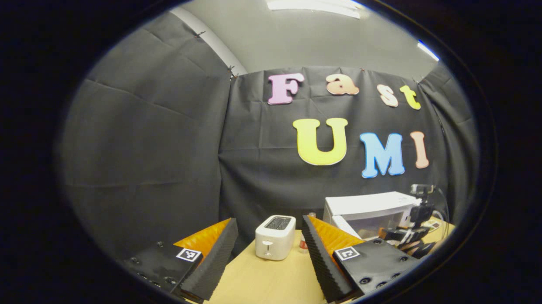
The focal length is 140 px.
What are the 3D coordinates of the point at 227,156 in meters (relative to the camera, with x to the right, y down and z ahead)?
(-0.288, 0.032, 0.903)

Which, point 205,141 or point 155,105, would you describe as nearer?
point 155,105

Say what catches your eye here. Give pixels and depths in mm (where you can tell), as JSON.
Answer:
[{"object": "wooden table", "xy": [260, 280]}, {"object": "small jar", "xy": [304, 244]}, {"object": "microwave", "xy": [365, 206], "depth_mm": 429}, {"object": "white toaster", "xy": [276, 236], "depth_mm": 416}]

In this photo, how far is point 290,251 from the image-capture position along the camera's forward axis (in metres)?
0.49

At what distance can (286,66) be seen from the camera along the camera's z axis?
7.230 ft

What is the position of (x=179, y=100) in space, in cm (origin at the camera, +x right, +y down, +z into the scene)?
(-51.1, -33.9, 61.4)

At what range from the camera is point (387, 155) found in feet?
2.28

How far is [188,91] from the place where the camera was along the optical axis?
664 millimetres

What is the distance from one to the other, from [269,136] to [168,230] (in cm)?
87.3

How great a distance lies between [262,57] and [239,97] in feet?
5.77

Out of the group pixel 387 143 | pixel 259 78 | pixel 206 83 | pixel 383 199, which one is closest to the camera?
pixel 383 199

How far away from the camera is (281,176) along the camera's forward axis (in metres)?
0.82

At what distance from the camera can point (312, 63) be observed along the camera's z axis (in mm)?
2025

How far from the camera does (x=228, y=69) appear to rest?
110.9 cm

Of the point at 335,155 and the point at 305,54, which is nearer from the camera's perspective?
the point at 335,155

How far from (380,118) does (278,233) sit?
1.03 m

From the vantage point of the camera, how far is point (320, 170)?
0.78m

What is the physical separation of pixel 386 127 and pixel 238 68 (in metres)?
2.47
